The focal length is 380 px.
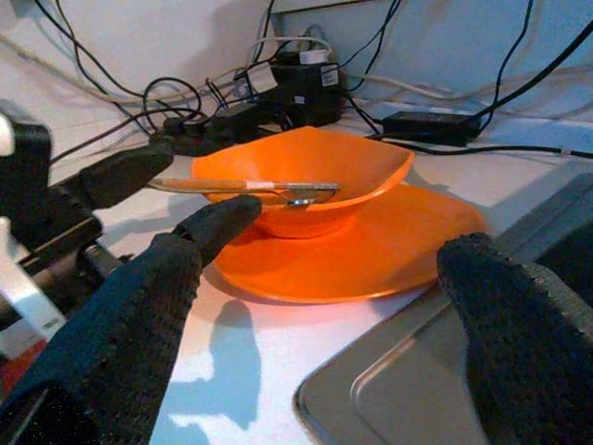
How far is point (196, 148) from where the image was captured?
0.593m

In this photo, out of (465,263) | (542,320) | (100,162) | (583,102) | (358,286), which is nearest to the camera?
(542,320)

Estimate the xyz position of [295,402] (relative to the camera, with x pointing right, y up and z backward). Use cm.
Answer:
(0.1, -9.8, -19.5)

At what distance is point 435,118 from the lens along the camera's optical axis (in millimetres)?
532

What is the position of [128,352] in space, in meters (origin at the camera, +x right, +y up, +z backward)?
(-0.029, -0.024, -0.065)

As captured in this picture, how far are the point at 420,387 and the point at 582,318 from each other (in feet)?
0.490

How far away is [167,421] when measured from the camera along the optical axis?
196 millimetres

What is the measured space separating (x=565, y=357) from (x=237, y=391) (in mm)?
179

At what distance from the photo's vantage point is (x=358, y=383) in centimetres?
19.8

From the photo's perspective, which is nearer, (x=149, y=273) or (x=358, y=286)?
(x=149, y=273)

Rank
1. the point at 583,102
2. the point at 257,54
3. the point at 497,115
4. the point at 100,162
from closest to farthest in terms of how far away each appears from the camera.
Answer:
the point at 100,162 < the point at 583,102 < the point at 497,115 < the point at 257,54

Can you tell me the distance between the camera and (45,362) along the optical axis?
0.058 m

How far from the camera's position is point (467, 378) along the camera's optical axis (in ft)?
0.641

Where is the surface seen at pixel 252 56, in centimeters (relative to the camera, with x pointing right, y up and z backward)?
(-8.6, 34.4, -79.3)

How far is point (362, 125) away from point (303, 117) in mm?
104

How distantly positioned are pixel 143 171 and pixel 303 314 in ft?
0.457

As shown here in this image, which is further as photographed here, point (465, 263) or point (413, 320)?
point (413, 320)

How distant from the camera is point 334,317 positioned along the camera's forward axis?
247 millimetres

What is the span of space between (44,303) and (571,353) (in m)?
0.183

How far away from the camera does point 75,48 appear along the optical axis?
0.622m

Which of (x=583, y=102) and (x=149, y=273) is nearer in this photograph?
(x=149, y=273)

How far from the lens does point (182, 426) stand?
0.192 m

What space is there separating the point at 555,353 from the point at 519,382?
0.041 ft
